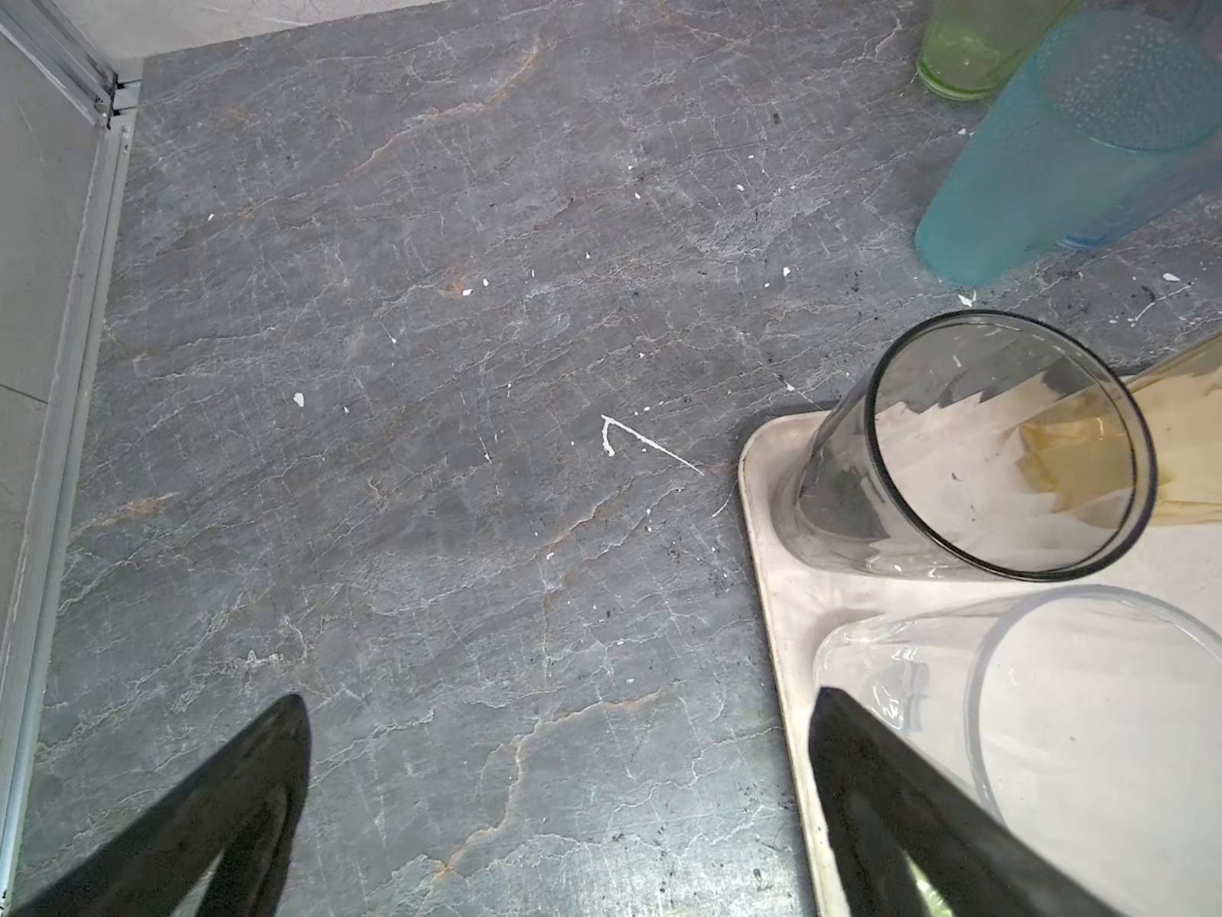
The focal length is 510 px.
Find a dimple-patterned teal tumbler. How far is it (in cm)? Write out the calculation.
Position in the image: (1114, 100)
Edges: (1011, 80), (1104, 212)
Size in pixels = √((1104 − 1011)² + (212 − 80)²) = 161 px
Real size ≈ 7.6 cm
Depth = focal length × real size ÷ size in pixels = 510 × 7.6 ÷ 161 = 24.1 cm
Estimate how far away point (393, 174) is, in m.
0.389
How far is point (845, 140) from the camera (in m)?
0.370
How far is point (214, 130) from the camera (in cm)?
41.6
